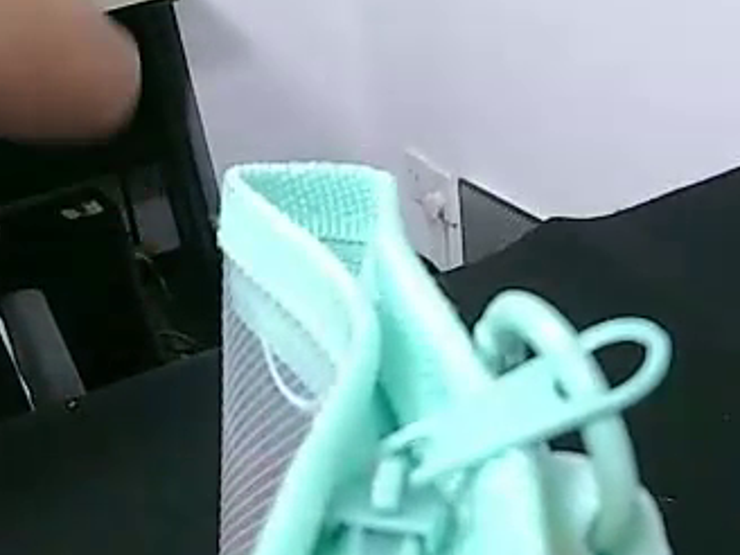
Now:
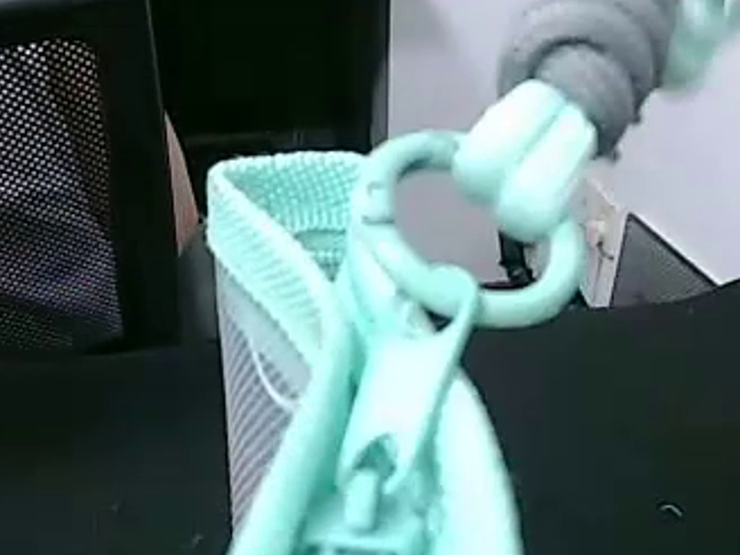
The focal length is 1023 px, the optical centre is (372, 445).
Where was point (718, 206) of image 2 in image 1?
[540, 152]
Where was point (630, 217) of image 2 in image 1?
[461, 182]
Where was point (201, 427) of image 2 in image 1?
[46, 501]
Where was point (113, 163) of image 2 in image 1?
out of view
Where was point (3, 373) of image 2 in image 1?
out of view
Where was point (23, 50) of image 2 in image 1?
out of view
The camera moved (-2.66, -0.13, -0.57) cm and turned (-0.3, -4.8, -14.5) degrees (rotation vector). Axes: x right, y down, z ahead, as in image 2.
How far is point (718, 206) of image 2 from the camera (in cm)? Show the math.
Match in image 1: (540, 152)
Lens distortion: small
Without the rotation = (540, 152) rotated by (0.3, 4.8, 14.5) degrees = (700, 204)
Shift in x = 700 − 718 = -18 px
Pixels from centre = 700 − 372 = 328 px
Depth = (focal length × move right − pixels from centre × move ahead) ÷ shift = (1023 × (-2.66) − 328 × (-0.57)) ÷ (-18) = (-2721.18 − (-186.96)) ÷ (-18) = -2534.22 ÷ (-18) = 140.8 cm
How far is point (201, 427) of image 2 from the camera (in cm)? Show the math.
Match in image 1: (46, 501)
Lens distortion: small
Without the rotation = (46, 501) rotated by (0.3, 4.8, 14.5) degrees = (134, 424)
Shift in x = 134 − 201 = -67 px
Pixels from centre = 134 − 372 = -238 px
Depth = (focal length × move right − pixels from centre × move ahead) ÷ shift = (1023 × (-2.66) − (-238) × (-0.57)) ÷ (-67) = (-2721.18 − 135.66) ÷ (-67) = -2856.84 ÷ (-67) = 42.6 cm
